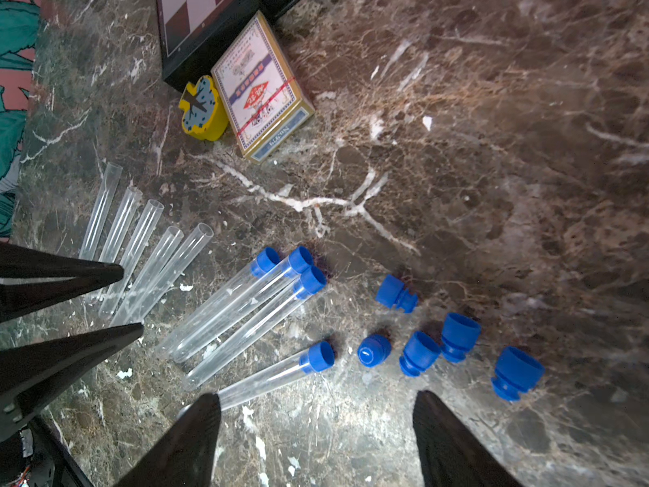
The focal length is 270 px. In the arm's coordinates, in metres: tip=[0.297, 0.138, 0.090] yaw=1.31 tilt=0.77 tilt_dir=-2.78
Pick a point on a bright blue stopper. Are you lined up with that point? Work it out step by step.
Bright blue stopper: pixel (374, 350)
Spot straight below the gripper: (368, 366)
Offset right in the image: about 0.003 m
Offset up in the image: about 0.007 m
Image right, in the arm's axes = (cos(yaw), sin(yaw)) = (cos(1.31), sin(1.31)) = (0.258, 0.966)
Image up, in the arm's axes = (-sin(yaw), cos(yaw)) = (-0.966, 0.258)
Move = offset right * image right + offset up * image up = 0.003 * (0.258, 0.966) + 0.007 * (-0.966, 0.258) = (-0.006, 0.005) m
Goal = tip + move = (0.297, 0.138) + (-0.006, 0.005) = (0.291, 0.143) m
Length of the move = sqrt((-0.006)^2 + 0.005^2) = 0.008 m
Lined up (within 0.02 m)? 0.008 < 0.02, so yes
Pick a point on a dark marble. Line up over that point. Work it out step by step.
Dark marble: pixel (514, 120)
Spot straight below the gripper: (368, 366)
Offset right in the image: about 0.074 m
Offset up in the image: about 0.118 m
Image right, in the arm's axes = (cos(yaw), sin(yaw)) = (cos(1.31), sin(1.31)) = (0.258, 0.966)
Image up, in the arm's axes = (-sin(yaw), cos(yaw)) = (-0.966, 0.258)
Move = offset right * image right + offset up * image up = 0.074 * (0.258, 0.966) + 0.118 * (-0.966, 0.258) = (-0.095, 0.102) m
Goal = tip + move = (0.297, 0.138) + (-0.095, 0.102) = (0.202, 0.240) m
Length of the move = sqrt((-0.095)^2 + 0.102^2) = 0.139 m
Lined up already (within 0.02 m)? 0.139 >= 0.02, so no
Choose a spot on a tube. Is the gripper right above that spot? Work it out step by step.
Tube: pixel (312, 281)
Spot straight below the gripper: (368, 366)
Offset right in the image: about -0.037 m
Offset up in the image: about 0.043 m
Image right, in the arm's axes = (cos(yaw), sin(yaw)) = (cos(1.31), sin(1.31)) = (0.258, 0.966)
Image up, in the arm's axes = (-sin(yaw), cos(yaw)) = (-0.966, 0.258)
Move = offset right * image right + offset up * image up = -0.037 * (0.258, 0.966) + 0.043 * (-0.966, 0.258) = (-0.051, -0.025) m
Goal = tip + move = (0.297, 0.138) + (-0.051, -0.025) = (0.246, 0.113) m
Length of the move = sqrt((-0.051)^2 + (-0.025)^2) = 0.057 m
Lined up (within 0.02 m)? 0.057 >= 0.02, so no
